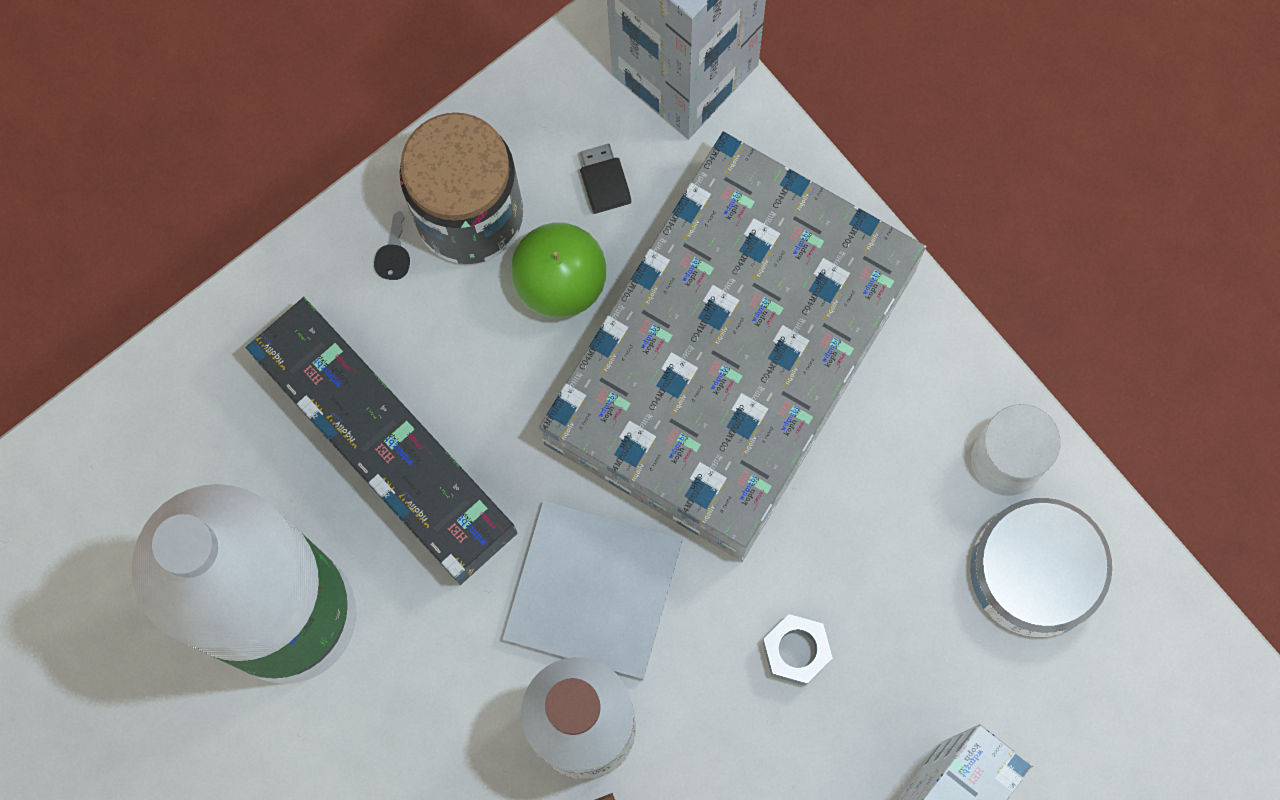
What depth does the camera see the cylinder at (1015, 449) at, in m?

1.35 meters

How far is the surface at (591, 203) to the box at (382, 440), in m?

0.21 meters

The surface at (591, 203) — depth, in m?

1.44 meters

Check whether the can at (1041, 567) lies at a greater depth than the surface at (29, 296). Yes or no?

no

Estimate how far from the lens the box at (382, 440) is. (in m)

1.38 meters

